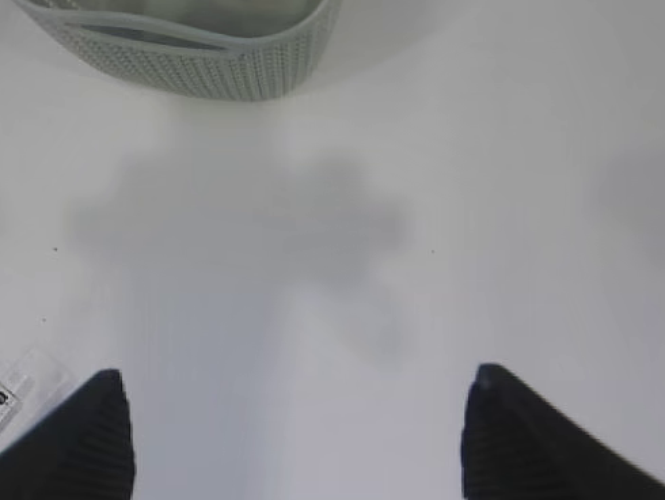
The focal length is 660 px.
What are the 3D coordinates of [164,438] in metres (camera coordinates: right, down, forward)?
(-0.081, 0.090, 0.318)

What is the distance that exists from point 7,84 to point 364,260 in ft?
0.706

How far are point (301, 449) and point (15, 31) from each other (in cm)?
27.2

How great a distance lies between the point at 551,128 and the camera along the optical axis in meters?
0.350

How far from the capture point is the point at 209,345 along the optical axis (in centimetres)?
32.6

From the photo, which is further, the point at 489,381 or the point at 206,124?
the point at 206,124

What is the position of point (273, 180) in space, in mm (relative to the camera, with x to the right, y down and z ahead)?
(-31, -36, 345)

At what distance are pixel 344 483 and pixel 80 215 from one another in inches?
7.39

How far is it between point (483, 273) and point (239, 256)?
0.401 ft

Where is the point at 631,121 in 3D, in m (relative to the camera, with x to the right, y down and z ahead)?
(0.152, -0.065, 0.350)

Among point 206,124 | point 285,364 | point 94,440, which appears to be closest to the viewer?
point 94,440

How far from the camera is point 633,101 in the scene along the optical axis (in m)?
0.352

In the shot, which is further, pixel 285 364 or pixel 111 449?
pixel 285 364

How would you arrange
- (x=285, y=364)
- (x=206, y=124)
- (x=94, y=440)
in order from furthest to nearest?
(x=206, y=124) > (x=285, y=364) > (x=94, y=440)

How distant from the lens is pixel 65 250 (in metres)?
0.336

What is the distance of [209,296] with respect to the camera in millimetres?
331

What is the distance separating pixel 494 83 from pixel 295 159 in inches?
4.42

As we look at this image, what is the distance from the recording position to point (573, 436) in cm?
9.3

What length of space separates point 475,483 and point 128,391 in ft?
0.801

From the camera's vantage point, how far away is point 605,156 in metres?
0.347

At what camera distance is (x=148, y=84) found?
0.336 metres

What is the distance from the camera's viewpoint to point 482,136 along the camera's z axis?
0.350m
